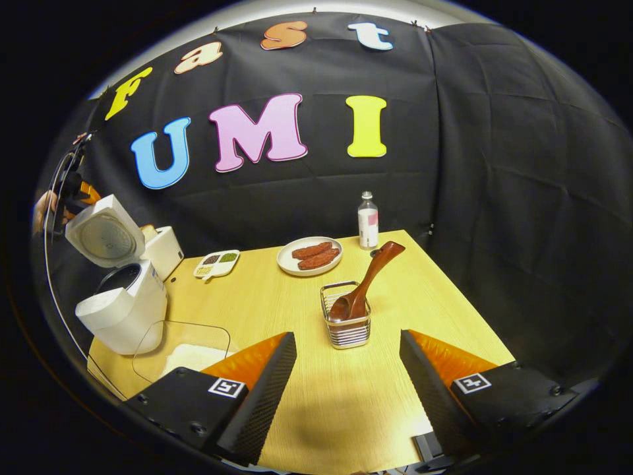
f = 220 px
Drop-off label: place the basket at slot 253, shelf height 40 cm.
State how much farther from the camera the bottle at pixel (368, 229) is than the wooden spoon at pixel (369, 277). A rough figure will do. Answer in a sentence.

The bottle at pixel (368, 229) is more remote from the camera than the wooden spoon at pixel (369, 277) by 32 cm.

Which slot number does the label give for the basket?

Slot 253

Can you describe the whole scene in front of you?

I'm looking at a light wooden table with a white appliance with its lid open, a plate of reddish-brown food, a sectioned dish, a bottle and a wire basket with a utensil in it. Behind the table is a black cloth backdrop with large colorful letters on it. My two gripper fingers are at the bottom of the view.

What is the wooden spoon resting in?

The small metal wire basket

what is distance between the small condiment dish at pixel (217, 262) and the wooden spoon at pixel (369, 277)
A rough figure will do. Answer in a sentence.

The estimated distance from the wooden spoon at pixel (369, 277) to the small condiment dish at pixel (217, 262) is 57 cm.

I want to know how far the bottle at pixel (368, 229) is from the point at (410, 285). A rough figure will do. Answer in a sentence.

distance from the bottle at pixel (368, 229) to the point at (410, 285) is roughly 24 cm

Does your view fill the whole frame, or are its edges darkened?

The edges and corners are black, as the wide fisheye view doesn't fill the frame.

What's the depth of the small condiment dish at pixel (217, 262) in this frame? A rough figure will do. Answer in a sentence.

The small condiment dish at pixel (217, 262) lies at roughly 68 cm from the camera.

